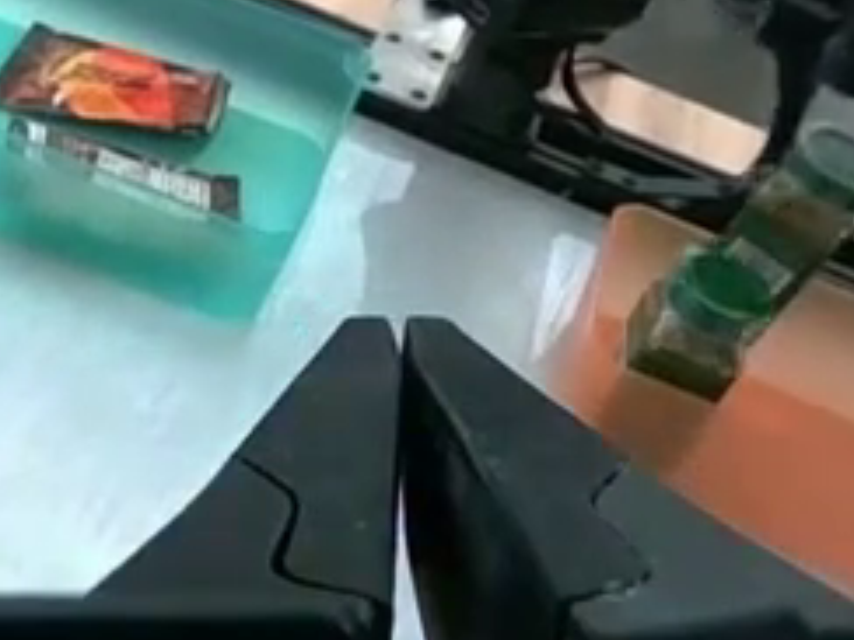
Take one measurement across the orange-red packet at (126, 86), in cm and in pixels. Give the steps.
Real span ≈ 12.5 cm
Opposite edges: (6, 65), (223, 104)
Apparent span = √((223 - 6)² + (104 - 65)²) = 220 px
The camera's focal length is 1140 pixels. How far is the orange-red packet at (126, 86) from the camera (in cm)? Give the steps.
Depth = focal length · real span / apparent span = 1140 · 12.5 / 220 = 64.8 cm
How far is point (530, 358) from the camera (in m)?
0.57
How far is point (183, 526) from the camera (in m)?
0.07
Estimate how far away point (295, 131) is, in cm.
66.3
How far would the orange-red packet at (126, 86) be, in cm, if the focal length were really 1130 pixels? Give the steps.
Depth = focal length · real span / apparent span = 1130 · 12.5 / 220 = 64.2 cm
